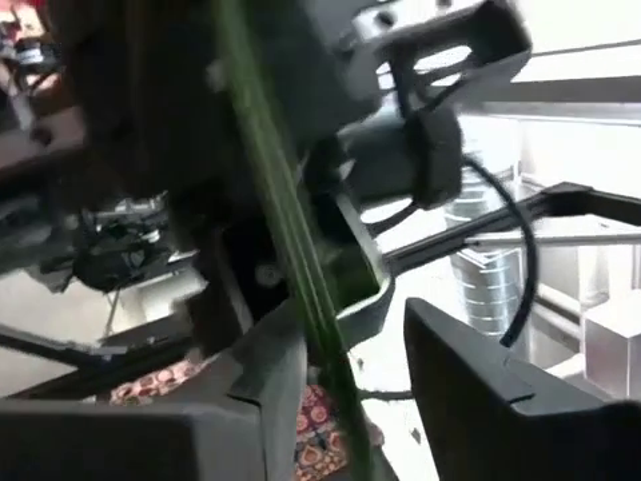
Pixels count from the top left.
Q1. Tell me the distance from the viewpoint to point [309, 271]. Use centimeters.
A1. 9.1 cm.

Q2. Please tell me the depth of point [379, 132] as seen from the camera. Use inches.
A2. 5.7 in.

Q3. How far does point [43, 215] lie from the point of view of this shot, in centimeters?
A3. 11.3 cm.

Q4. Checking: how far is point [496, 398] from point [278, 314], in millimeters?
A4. 46 mm.

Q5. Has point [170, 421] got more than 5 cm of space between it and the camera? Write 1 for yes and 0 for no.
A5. 0

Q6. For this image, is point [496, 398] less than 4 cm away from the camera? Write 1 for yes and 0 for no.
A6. 0

